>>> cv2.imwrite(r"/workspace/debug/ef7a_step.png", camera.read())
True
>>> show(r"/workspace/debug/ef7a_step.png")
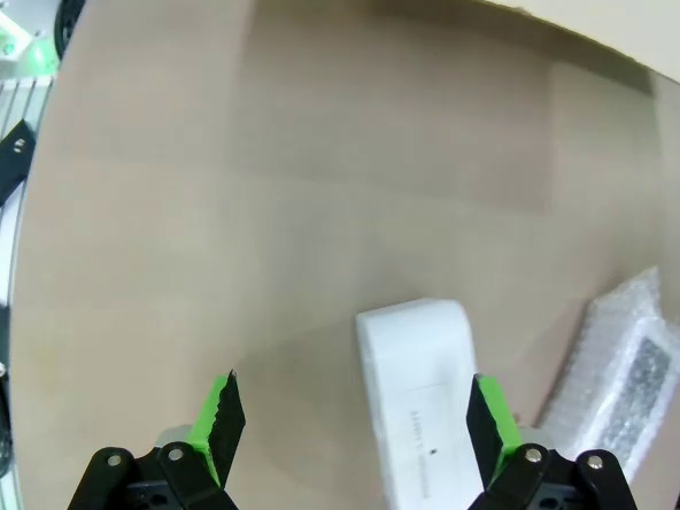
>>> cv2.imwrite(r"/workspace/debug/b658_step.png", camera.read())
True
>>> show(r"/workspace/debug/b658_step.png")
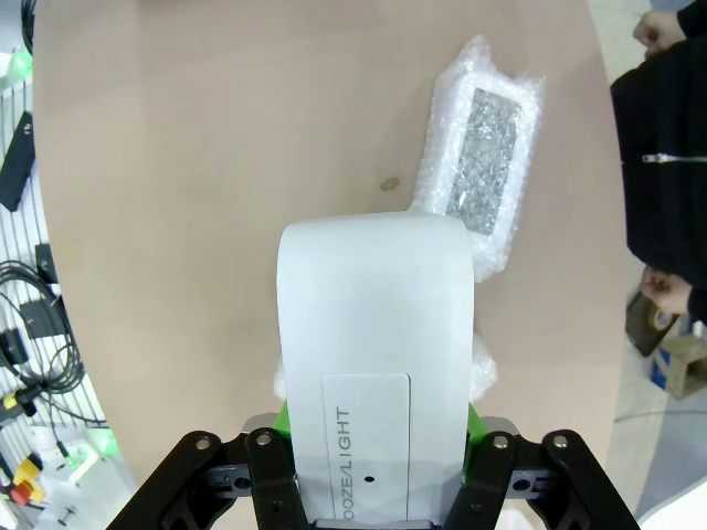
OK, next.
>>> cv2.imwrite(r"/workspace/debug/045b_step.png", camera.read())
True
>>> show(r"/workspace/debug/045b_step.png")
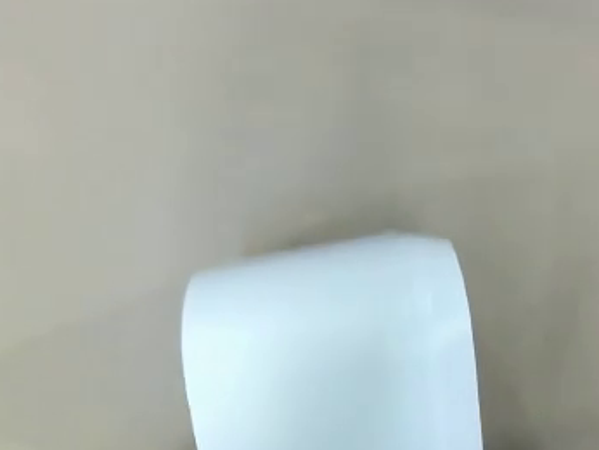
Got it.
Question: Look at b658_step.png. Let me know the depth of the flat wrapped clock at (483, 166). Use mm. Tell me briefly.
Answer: Maybe 284mm.

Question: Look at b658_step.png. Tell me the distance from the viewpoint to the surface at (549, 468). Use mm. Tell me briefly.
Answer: Looks like 87mm.

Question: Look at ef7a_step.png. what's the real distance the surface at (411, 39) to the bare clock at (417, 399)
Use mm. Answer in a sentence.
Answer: My estimate is 241mm.

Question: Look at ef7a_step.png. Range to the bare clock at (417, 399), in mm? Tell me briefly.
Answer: Approximately 181mm.

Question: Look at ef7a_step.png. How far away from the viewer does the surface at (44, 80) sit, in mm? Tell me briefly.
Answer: Roughly 380mm.

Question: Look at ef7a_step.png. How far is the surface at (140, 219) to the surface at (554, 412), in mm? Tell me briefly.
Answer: Straight line: 301mm.

